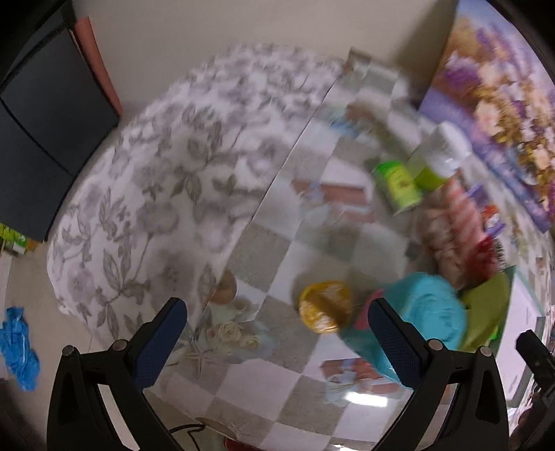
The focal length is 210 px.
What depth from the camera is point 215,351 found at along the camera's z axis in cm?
19.0

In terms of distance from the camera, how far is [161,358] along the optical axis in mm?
71

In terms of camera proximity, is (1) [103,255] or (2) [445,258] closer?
(2) [445,258]

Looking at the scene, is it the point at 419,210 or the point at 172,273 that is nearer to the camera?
the point at 172,273

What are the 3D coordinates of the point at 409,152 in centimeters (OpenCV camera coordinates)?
(22.2, -14.3, 28.3)

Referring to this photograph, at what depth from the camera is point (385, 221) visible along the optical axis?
0.24 m

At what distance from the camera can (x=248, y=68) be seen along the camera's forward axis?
0.35 meters

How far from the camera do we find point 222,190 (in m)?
0.25

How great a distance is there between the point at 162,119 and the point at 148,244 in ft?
0.77

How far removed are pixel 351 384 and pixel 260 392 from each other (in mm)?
97

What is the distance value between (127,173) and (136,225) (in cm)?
9.9

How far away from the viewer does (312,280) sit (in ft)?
0.71

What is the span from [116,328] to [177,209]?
6.74 inches

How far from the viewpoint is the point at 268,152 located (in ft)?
0.88

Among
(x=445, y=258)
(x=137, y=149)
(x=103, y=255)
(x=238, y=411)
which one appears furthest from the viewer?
(x=137, y=149)

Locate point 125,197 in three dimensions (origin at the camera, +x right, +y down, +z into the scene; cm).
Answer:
(-21.4, -5.8, 24.3)

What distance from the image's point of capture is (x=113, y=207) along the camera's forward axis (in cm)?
23.8
